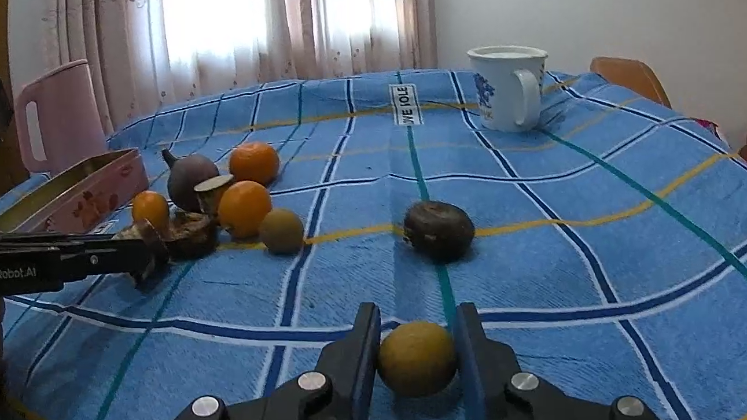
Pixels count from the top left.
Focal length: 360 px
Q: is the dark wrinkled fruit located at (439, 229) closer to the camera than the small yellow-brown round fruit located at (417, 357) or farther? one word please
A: farther
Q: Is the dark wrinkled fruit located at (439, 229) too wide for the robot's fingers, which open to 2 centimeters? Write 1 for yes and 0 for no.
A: 1
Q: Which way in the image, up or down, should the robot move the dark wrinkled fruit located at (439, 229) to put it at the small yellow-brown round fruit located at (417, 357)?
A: down
